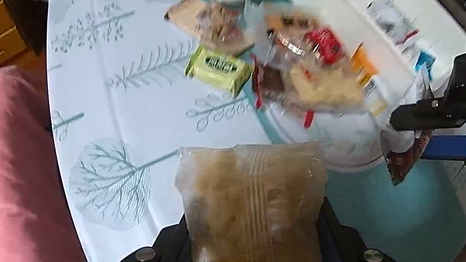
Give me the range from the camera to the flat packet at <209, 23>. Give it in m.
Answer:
It's roughly 0.294 m from the lens.
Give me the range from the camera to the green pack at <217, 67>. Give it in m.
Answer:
It's roughly 0.301 m from the lens.
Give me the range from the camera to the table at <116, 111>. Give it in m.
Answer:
It's roughly 0.273 m from the lens.
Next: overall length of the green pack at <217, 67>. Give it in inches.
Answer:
Approximately 2.9 in.
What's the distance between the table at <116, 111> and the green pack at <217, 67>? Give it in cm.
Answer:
That's roughly 12.6 cm.
